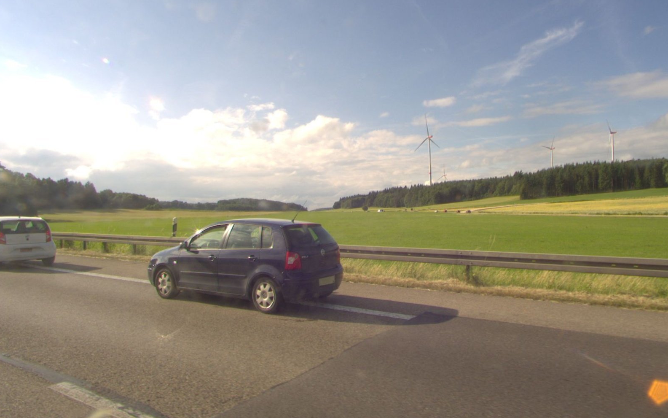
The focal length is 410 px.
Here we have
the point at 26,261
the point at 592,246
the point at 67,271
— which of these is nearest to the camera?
the point at 67,271

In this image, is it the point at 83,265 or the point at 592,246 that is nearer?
the point at 83,265

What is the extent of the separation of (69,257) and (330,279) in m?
12.7

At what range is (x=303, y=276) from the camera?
6316mm

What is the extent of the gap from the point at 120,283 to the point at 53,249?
5240mm

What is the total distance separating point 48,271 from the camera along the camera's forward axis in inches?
464

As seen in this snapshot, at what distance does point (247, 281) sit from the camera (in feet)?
21.7

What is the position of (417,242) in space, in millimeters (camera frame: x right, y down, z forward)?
(8787, 3358, 42900)

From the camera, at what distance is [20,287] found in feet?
29.8

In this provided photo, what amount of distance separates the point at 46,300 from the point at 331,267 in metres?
5.09

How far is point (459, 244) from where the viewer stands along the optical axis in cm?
3979

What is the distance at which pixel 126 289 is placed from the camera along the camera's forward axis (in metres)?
8.87

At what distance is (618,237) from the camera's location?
4242 centimetres

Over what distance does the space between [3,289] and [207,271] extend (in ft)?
16.0

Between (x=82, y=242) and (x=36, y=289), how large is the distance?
10.9 metres

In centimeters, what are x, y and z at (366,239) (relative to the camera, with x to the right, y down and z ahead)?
(395, 354, 4909)

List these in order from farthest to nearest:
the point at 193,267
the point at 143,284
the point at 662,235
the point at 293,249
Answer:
1. the point at 662,235
2. the point at 143,284
3. the point at 193,267
4. the point at 293,249

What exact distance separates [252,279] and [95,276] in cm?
636

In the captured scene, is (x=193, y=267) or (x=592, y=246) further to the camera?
(x=592, y=246)

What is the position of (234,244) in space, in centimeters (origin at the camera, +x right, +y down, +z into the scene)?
(-164, 56, 701)

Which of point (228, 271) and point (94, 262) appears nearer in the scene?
point (228, 271)

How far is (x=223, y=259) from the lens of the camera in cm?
695

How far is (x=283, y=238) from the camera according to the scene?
254 inches
